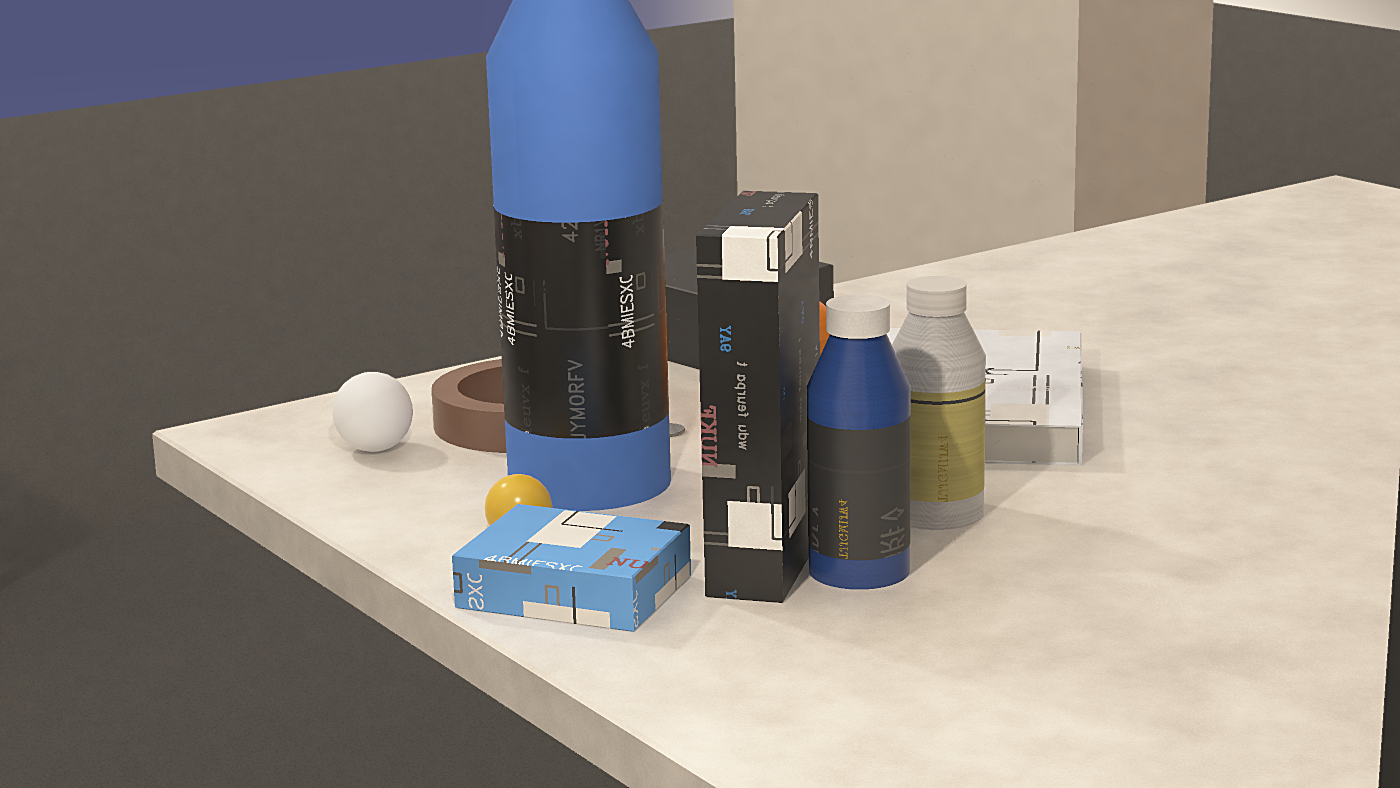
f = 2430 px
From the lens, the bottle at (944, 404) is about 1.21 metres away.
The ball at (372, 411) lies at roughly 1.35 metres from the camera.
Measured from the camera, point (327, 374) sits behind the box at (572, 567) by 2.60 metres.
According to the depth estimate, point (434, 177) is 5.02 metres from the camera.
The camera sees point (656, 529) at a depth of 1.17 metres.
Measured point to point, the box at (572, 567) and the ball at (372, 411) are 0.26 metres apart.
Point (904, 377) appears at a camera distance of 1.15 metres.
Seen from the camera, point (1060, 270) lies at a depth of 1.71 metres.
